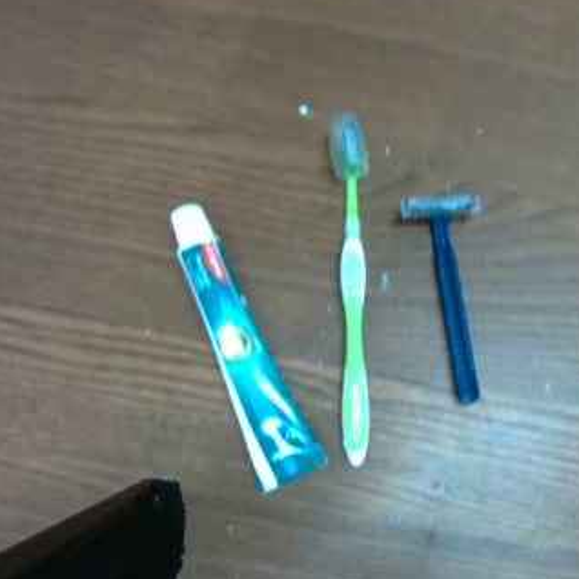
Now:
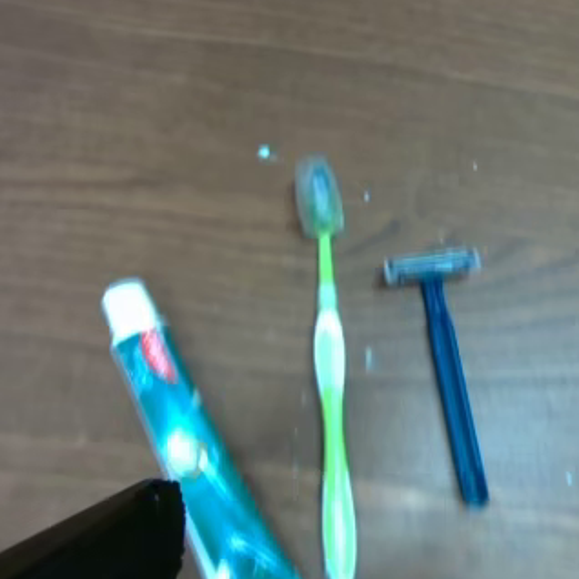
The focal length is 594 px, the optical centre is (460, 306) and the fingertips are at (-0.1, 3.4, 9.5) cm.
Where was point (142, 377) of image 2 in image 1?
[203, 278]
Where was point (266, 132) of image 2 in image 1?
[306, 93]
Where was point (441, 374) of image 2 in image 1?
[444, 296]
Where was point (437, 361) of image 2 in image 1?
[441, 285]
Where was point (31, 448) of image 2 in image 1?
[108, 334]
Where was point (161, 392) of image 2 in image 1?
[216, 291]
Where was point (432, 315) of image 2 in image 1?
[438, 248]
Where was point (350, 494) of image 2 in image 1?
[366, 384]
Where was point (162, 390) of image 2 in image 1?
[218, 290]
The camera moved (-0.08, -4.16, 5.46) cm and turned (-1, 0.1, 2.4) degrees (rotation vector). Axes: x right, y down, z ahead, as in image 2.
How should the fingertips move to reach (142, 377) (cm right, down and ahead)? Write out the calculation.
Same point in image 1: (203, 278)
Lens distortion: small
Without the rotation = (203, 278) rotated by (1, -0.1, -2.4) degrees = (200, 278)
Disparity in y = 278 - 377 = -99 px
Pixels from centre = 278 - 306 = -28 px
Depth = (focal length × move down - pixels from centre × move ahead) / disparity = (594 × (-4.16) - (-28) × 5.46) / (-99) = (-2471.04 - (-152.88)) / (-99) = -2318.16 / (-99) = 23.4 cm
Right of the camera = (x - centre x) × depth / focal length = (142 - 460) × 23.4 / 594 = -12.5 cm
Down from the camera = (y - centre y) × depth / focal length = (377 - 306) × 23.4 / 594 = 2.8 cm
Offset = (right, down, depth) - fingertips = (-12.5, 2.8, 23.4) - (-0.1, 3.4, 9.5) = (-12.4, -0.6, 13.9) cm
Between the fingers? no
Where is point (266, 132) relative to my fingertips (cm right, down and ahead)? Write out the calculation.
Same point in image 1: (306, 93)
Lens distortion: small
Without the rotation = (306, 93) rotated by (1, -0.1, -2.4) degrees = (295, 88)
Disparity in y = 88 - 132 = -44 px
Pixels from centre = 88 - 306 = -218 px
Depth = (focal length × move down - pixels from centre × move ahead) / disparity = (594 × (-4.16) - (-218) × 5.46) / (-44) = (-2471.04 - (-1190.28)) / (-44) = -1280.76 / (-44) = 29.1 cm
Right of the camera = (x - centre x) × depth / focal length = (266 - 460) × 29.1 / 594 = -9.5 cm
Down from the camera = (y - centre y) × depth / focal length = (132 - 306) × 29.1 / 594 = -8.5 cm
Offset = (right, down, depth) - fingertips = (-9.5, -8.5, 29.1) - (-0.1, 3.4, 9.5) = (-9.4, -11.9, 19.6) cm
Between the fingers? no
